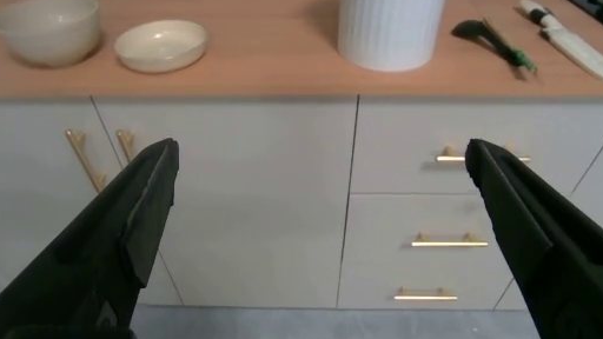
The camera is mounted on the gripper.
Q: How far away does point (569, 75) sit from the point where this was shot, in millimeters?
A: 513 mm.
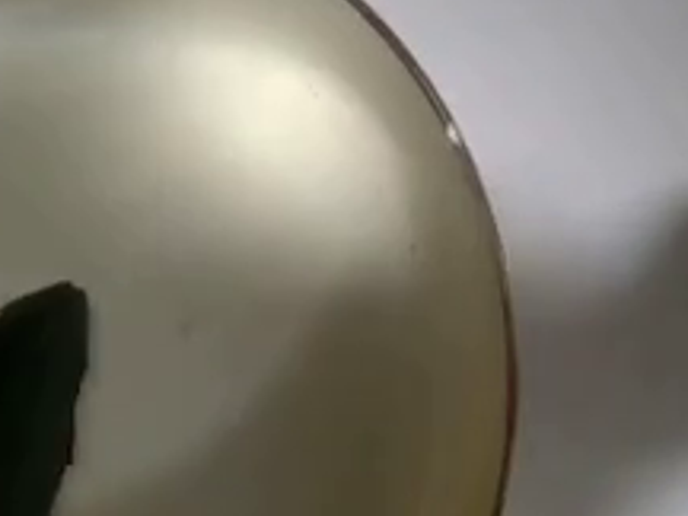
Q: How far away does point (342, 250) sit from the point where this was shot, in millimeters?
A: 168 mm.
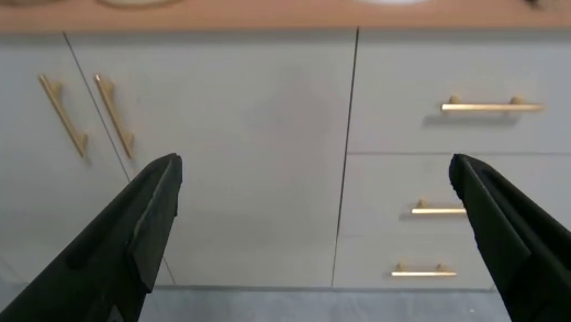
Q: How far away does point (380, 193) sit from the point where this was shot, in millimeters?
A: 632 mm.
